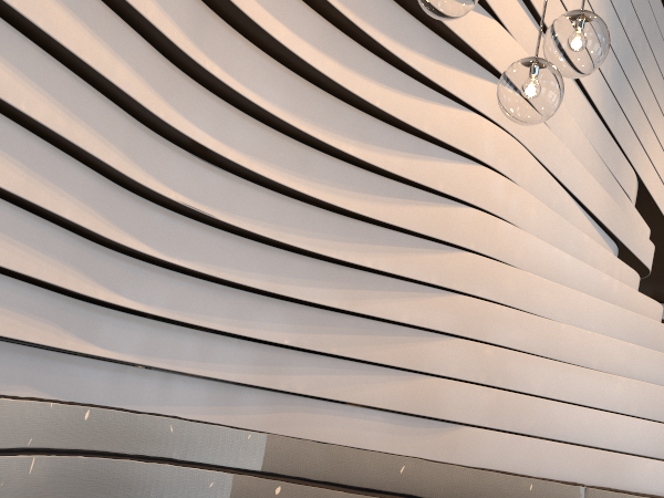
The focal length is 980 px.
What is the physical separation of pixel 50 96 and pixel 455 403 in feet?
7.33

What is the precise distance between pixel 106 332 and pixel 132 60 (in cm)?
101

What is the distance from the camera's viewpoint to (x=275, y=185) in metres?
3.62

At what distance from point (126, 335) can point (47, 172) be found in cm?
94

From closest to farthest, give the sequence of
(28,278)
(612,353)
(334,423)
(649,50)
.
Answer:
1. (28,278)
2. (334,423)
3. (612,353)
4. (649,50)

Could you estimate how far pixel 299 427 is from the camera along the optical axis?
393 cm

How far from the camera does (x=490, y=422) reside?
4168mm

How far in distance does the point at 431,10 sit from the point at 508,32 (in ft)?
5.73

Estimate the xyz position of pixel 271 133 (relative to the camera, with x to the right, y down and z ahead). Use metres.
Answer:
(-0.21, -0.40, 3.51)

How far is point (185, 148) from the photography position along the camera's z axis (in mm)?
3318

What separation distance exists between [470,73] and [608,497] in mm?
1900

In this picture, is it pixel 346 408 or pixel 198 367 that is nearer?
pixel 198 367

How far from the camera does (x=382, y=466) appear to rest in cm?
398

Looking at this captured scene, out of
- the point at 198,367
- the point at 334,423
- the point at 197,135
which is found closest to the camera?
the point at 197,135

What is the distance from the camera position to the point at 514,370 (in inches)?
168

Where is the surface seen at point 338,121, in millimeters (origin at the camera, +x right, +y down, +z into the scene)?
(21, -455, 3665)

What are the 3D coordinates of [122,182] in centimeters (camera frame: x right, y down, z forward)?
(-66, -21, 311)

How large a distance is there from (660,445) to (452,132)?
1.88 metres

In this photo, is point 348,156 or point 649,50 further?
point 649,50

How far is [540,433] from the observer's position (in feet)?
14.1

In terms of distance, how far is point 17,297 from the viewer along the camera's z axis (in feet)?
9.23

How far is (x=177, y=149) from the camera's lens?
323 centimetres

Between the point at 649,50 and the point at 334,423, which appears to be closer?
the point at 334,423
